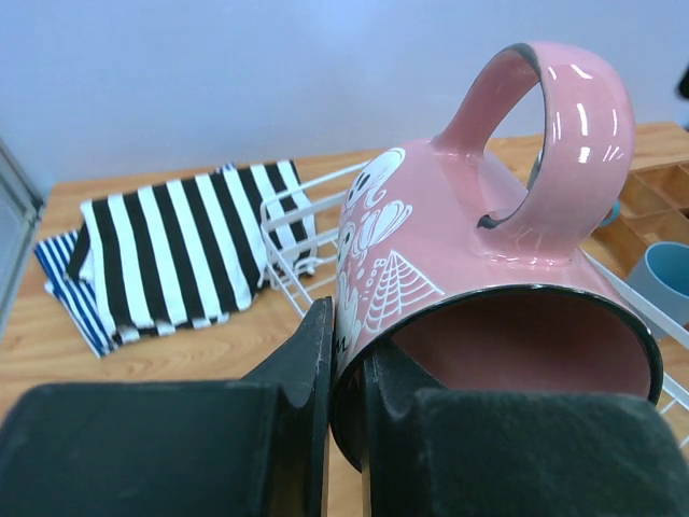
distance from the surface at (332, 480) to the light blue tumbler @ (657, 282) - 0.457 meters
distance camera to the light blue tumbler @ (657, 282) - 0.409 meters
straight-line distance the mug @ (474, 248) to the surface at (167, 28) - 0.550 meters
